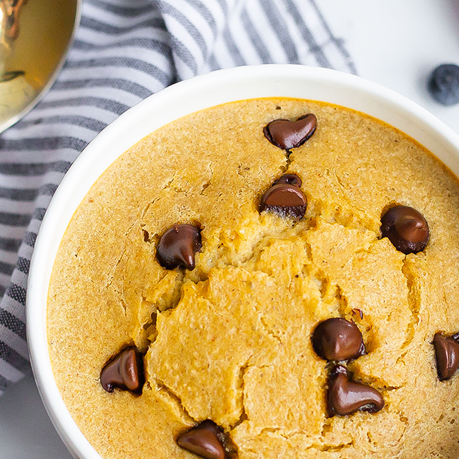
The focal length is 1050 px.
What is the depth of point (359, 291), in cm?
22.1
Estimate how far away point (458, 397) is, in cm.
22.8
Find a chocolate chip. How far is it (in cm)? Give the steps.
Location: (351, 394)
Opposite edges: (328, 384), (381, 408)
Span in the image = √((381 - 328)² + (408 - 384)²) = 58 px
True span ≈ 1.2 cm
Depth = focal length × true span / span in the image = 1050 × 1.2 / 58 = 21.7 cm
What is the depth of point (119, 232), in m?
0.23
